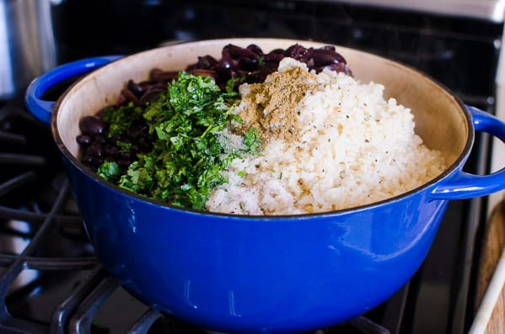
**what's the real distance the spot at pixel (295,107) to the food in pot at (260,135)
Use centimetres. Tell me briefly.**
Around 3.0 centimetres.

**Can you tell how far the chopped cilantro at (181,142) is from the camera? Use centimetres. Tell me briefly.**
57.0 centimetres or so.

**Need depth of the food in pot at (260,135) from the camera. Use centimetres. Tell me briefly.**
56.8 centimetres from the camera.

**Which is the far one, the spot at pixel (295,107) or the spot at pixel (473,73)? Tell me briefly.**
The farther one is the spot at pixel (473,73).

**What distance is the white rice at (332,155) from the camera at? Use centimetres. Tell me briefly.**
Looks like 56.7 centimetres.

